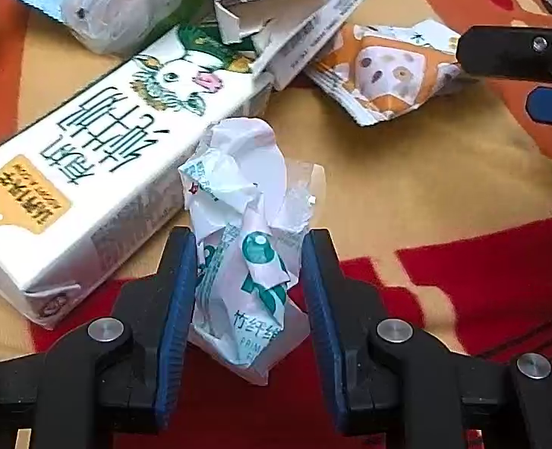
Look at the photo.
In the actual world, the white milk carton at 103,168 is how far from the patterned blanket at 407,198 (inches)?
5.1 in.
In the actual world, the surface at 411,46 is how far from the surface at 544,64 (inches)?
2.7 in.
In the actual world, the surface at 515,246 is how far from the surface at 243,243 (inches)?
5.8 in.
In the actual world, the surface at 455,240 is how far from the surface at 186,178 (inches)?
5.0 in.
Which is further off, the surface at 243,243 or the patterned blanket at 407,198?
The patterned blanket at 407,198.
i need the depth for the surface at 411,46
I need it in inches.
7.3 in.
